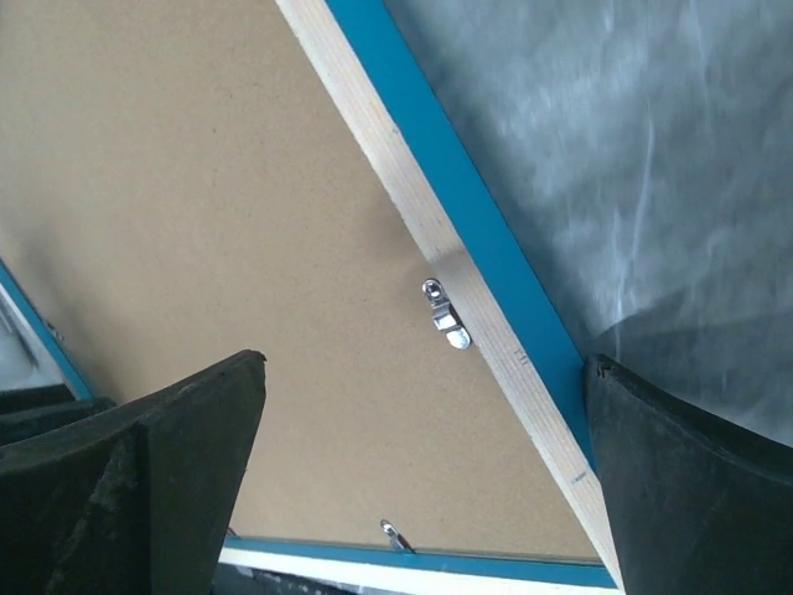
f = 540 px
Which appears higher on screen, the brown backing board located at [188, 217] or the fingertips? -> The brown backing board located at [188, 217].
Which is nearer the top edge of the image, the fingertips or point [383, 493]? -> The fingertips.
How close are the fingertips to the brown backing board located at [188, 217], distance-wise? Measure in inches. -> Roughly 5.6 in.
